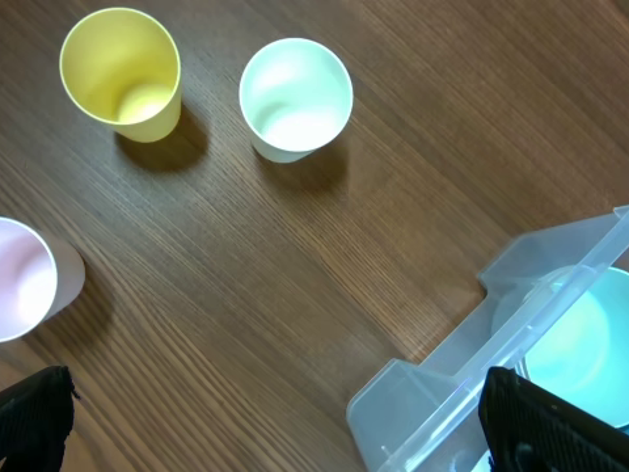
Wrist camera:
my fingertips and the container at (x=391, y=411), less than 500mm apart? Yes.
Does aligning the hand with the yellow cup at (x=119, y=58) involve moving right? No.
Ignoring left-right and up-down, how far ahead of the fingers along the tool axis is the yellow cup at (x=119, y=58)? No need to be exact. 27cm more.
